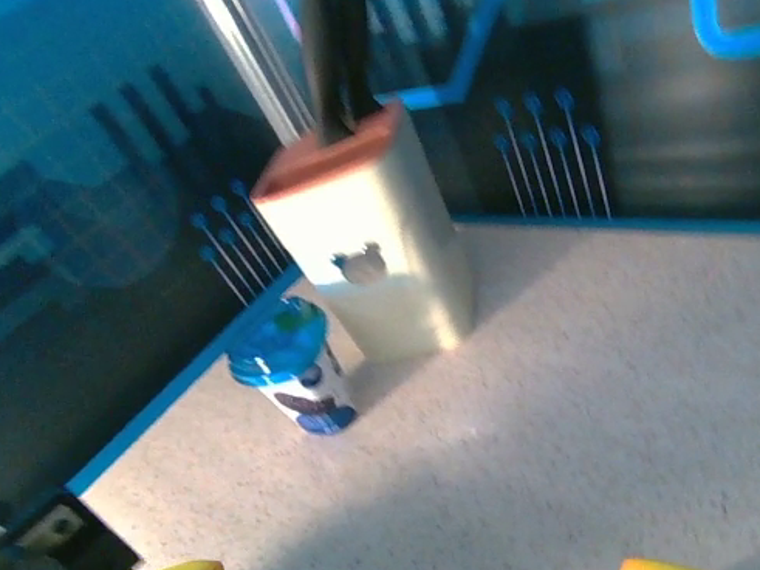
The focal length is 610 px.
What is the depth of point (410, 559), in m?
0.44
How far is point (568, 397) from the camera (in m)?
0.48
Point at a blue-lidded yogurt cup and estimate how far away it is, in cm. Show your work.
Position in the image: (280, 357)
Opposite edges: (255, 327), (349, 397)
Span in pixels = √((349 - 255)² + (397 - 327)²) = 117 px
True span ≈ 10.7 cm
Distance from the camera = focal length · true span / span in pixels = 610 · 10.7 / 117 = 55.8 cm
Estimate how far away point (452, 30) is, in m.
0.61
